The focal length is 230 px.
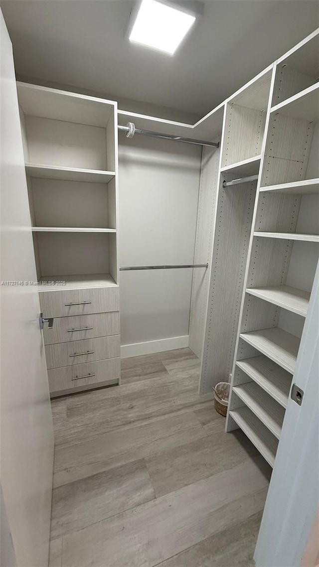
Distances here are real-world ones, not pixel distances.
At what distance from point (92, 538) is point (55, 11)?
2600 millimetres

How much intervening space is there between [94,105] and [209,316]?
5.75ft

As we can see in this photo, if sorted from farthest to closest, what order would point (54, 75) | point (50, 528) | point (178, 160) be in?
point (178, 160)
point (54, 75)
point (50, 528)

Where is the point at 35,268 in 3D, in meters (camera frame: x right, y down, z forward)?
(-0.65, -0.08, 1.17)

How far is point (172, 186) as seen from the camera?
2246 mm

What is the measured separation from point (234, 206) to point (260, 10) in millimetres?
956

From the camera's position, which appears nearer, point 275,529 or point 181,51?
point 275,529

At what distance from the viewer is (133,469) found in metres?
1.39

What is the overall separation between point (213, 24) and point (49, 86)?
1.25m

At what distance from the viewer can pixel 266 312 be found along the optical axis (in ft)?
4.84

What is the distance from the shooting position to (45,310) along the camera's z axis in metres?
1.68

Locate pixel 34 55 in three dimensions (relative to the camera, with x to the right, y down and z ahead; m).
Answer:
(-0.80, -1.46, 1.44)

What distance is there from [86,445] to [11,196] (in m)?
1.59

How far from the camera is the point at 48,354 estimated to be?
1771 mm

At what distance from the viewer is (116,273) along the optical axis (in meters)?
1.89

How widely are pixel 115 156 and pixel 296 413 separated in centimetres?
181

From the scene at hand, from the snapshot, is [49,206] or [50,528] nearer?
[50,528]

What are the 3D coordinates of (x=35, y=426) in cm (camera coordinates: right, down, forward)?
(-49, 57, 90)

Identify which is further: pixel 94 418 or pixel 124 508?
pixel 94 418

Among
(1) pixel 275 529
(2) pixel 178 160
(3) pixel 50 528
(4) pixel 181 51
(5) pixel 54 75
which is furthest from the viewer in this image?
(2) pixel 178 160

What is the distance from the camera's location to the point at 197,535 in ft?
3.61

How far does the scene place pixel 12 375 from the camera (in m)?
0.62

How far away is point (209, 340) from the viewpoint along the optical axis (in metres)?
1.90
